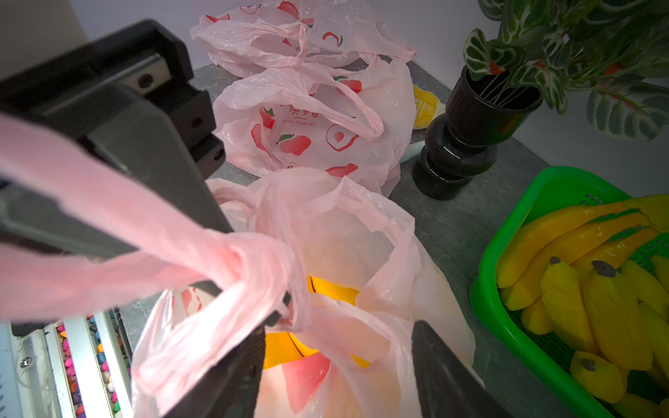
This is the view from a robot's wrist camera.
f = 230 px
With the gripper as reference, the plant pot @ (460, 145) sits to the right.
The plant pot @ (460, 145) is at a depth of 31.7 centimetres.
